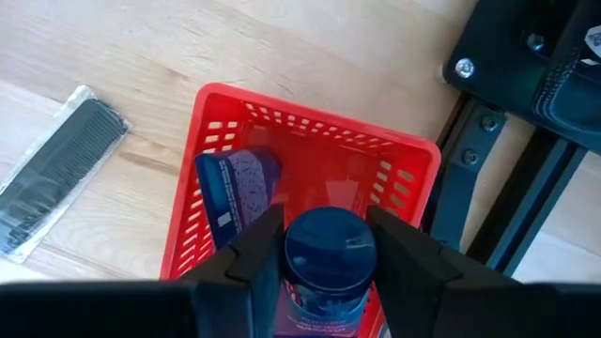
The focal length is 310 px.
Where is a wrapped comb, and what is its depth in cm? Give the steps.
Pixel: (56, 174)
Endpoints: (23, 155), (76, 196)
Size in the image = sqrt((76 - 23)^2 + (196 - 155)^2) = 67 px
Physical size: about 4.1 cm
Distance = focal length * physical size / size in the image = 310 * 4.1 / 67 = 19.0 cm
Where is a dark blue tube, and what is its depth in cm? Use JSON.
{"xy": [329, 281], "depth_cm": 8.4}
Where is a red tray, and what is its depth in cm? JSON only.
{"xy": [413, 178], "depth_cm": 15.0}
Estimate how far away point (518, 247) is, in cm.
18.8
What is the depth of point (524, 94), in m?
0.163
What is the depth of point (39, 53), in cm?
18.5
